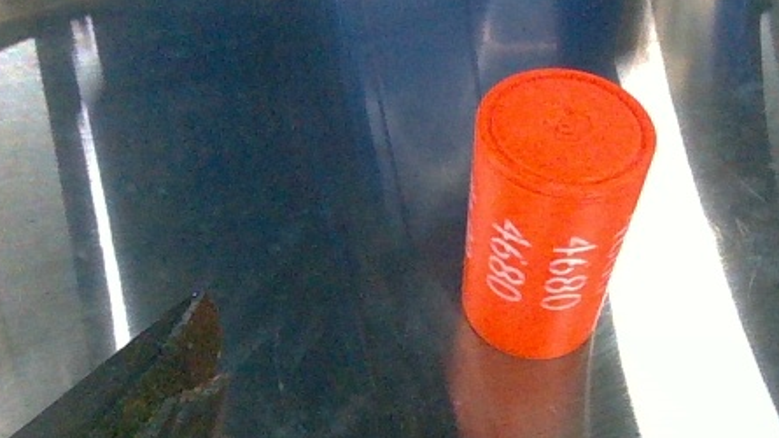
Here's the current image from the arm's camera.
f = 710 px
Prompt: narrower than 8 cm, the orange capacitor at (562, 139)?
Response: Yes

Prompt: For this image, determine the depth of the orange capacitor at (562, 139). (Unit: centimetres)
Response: 19.5 cm

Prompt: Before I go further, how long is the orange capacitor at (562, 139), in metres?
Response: 0.095 m

